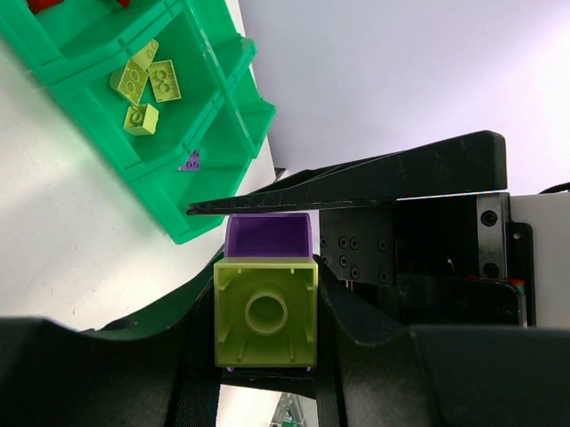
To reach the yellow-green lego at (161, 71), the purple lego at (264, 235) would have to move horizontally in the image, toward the left.
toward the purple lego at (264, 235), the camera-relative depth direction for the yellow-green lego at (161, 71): closer
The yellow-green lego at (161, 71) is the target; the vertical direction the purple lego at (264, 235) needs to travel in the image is up.
